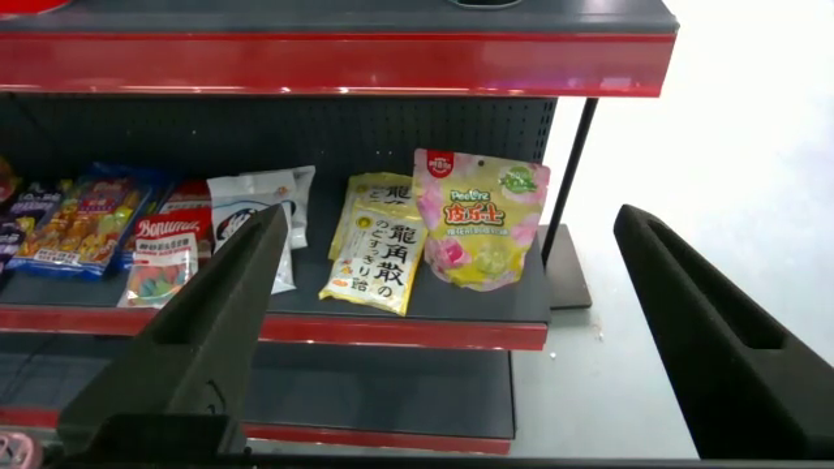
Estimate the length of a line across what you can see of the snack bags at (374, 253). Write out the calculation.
Real size ~ 12.1 cm
Opposite edges: (343, 245), (417, 265)
Apparent size = sqrt((417 - 343)**2 + (265 - 245)**2) = 77 px
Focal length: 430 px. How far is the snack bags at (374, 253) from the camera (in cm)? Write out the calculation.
Depth = focal length * real size / apparent size = 430 * 12.1 / 77 = 67.6 cm
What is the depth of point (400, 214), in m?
0.707
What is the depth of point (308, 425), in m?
0.922
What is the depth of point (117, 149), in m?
0.782
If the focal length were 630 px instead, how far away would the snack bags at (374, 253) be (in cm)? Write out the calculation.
Depth = focal length * real size / apparent size = 630 * 12.1 / 77 = 99.0 cm
